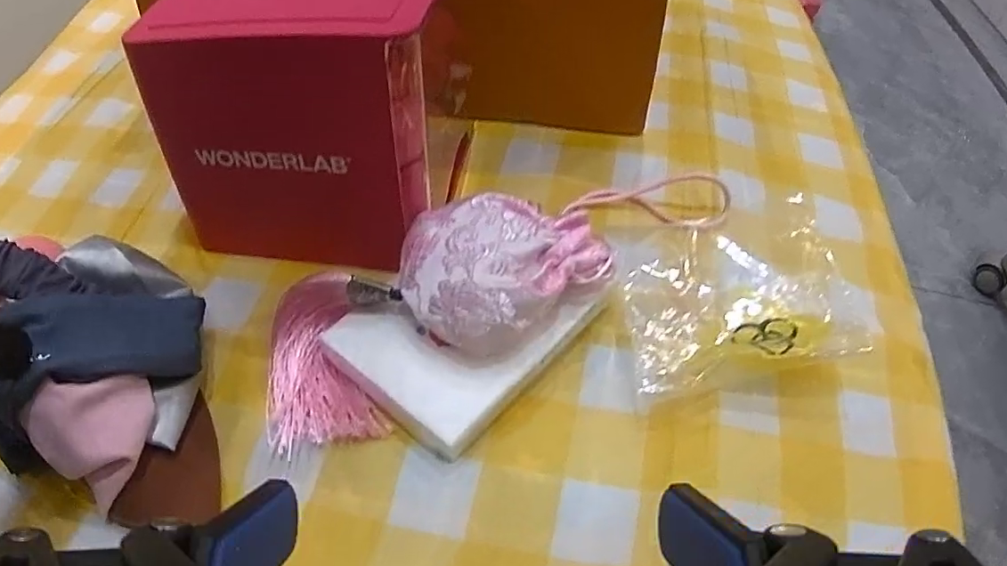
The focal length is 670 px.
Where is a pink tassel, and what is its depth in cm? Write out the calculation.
Pixel: (314, 402)
Edges: (300, 281), (332, 440)
Apparent span = √((332 - 300)² + (440 - 281)²) = 162 px
Real span ≈ 6.0 cm
Distance = focal length × real span / apparent span = 670 × 6.0 / 162 = 24.8 cm
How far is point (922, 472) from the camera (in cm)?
22.5
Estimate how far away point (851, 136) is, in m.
0.358
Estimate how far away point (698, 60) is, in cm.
39.6
